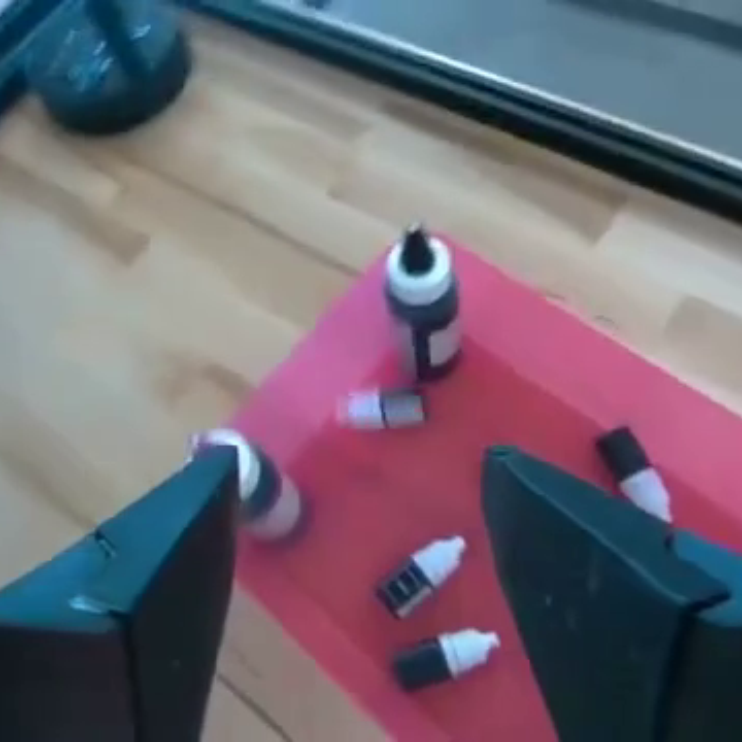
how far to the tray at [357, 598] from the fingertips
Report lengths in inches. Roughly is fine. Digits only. 10
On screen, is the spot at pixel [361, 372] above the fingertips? yes
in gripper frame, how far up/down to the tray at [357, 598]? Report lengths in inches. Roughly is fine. down: 7
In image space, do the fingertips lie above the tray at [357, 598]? yes
